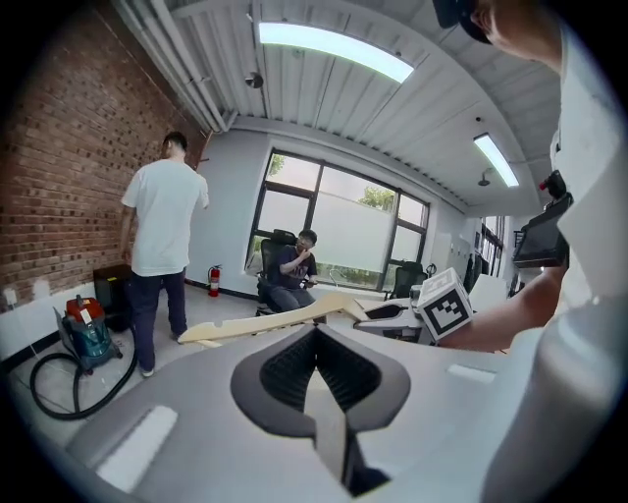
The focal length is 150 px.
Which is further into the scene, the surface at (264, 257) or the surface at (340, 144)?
the surface at (340, 144)
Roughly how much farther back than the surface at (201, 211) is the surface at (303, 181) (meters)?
0.50 meters
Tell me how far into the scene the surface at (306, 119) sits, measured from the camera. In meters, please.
1.82 meters
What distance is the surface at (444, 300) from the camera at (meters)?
0.15 meters
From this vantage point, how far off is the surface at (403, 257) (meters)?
2.93 meters
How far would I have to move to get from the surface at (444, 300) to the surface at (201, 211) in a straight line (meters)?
2.73 meters
